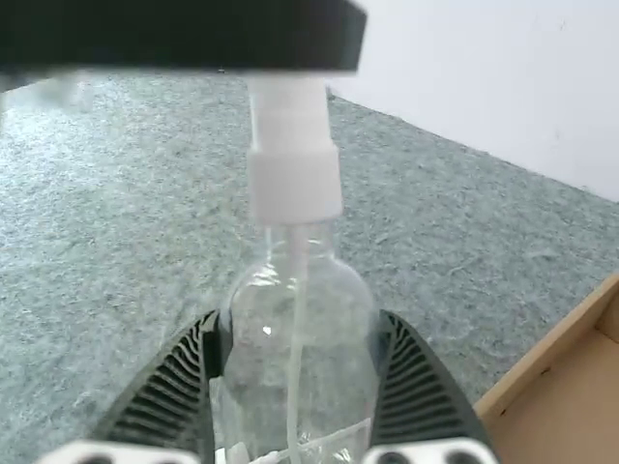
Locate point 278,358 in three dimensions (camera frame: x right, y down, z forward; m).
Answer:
(-0.011, 0.034, 0.117)

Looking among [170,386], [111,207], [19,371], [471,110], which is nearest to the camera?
[170,386]

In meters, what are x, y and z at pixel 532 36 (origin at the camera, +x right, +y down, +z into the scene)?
(0.216, -0.199, 0.441)

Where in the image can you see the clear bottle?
[301, 359]

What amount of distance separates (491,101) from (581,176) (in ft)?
0.420

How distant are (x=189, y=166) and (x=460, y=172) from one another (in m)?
0.279

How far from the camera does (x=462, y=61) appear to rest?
501 mm

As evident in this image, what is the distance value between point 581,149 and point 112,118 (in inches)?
20.04

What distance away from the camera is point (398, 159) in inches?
18.69

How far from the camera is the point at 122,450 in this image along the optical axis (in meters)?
0.075

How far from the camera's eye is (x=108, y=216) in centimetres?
37.2

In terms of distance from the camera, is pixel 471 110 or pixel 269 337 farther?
pixel 471 110

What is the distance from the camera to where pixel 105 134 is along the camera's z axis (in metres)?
0.463

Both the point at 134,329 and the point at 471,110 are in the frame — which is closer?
the point at 134,329

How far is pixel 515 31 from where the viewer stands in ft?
1.474

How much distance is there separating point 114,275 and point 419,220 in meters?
0.258

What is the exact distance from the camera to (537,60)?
1.477ft

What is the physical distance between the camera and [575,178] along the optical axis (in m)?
0.478
